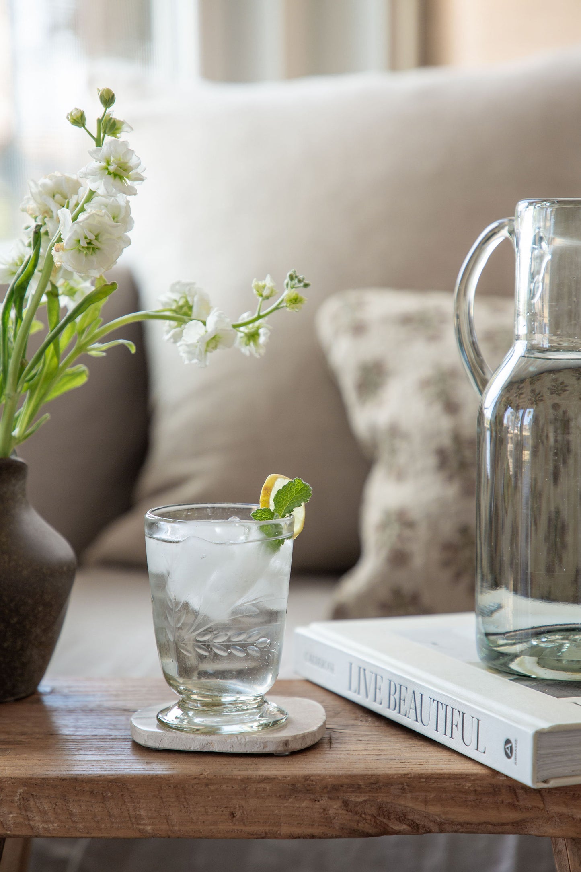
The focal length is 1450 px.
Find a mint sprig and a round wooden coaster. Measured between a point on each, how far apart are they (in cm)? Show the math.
Mint sprig: at (282, 509), depth ~ 81.8 cm
Round wooden coaster: at (242, 743), depth ~ 80.0 cm
Offset in the image plane ~ 13.0 cm
Depth offset = 81.8 - 80.0 = 1.8 cm
Total distance = sqrt(offset in the image plane**2 + depth offset**2) = sqrt(13.0**2 + 1.8**2) = 13.1 cm
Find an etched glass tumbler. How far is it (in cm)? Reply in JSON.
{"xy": [218, 613], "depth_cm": 79.5}
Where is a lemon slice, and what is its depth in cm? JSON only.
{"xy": [269, 500], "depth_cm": 83.3}
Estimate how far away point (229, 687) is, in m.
0.808
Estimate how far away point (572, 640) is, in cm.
82.6
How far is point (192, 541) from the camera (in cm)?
79.7
